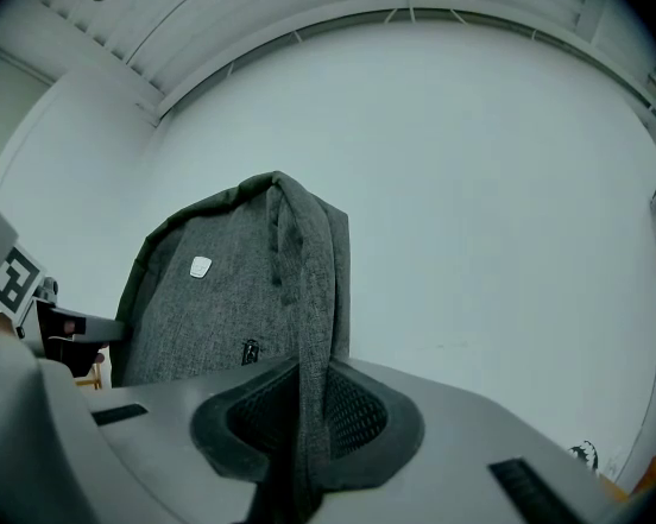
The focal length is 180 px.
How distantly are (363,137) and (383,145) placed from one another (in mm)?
64

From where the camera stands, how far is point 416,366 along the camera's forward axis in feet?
0.97

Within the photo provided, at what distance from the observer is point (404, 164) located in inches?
15.23

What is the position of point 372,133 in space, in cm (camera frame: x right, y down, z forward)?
(12.5, -34.5, 42.7)

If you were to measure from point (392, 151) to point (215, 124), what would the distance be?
903mm

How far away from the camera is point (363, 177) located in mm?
407

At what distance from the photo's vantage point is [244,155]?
0.55m

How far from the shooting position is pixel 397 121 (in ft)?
1.37

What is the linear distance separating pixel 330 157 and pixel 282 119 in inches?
12.10

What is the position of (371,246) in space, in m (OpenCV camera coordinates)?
(0.090, -0.032, 0.370)

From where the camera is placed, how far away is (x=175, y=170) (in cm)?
70.8

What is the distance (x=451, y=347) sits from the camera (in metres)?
0.29

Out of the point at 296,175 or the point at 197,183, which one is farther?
the point at 197,183

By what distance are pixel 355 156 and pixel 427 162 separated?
0.570 ft

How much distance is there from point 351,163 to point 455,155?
260 millimetres

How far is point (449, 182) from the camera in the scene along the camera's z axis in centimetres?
35.0

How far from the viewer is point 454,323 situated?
29.6 cm

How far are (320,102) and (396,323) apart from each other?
714 millimetres

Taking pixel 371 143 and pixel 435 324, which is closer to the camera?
pixel 435 324

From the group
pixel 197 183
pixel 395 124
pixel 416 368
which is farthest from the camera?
pixel 197 183

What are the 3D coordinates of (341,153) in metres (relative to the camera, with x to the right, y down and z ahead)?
(0.040, -0.285, 0.438)

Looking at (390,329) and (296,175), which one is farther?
(296,175)

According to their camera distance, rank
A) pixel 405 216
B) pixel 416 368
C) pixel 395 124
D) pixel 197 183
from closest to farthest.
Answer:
pixel 416 368, pixel 405 216, pixel 395 124, pixel 197 183
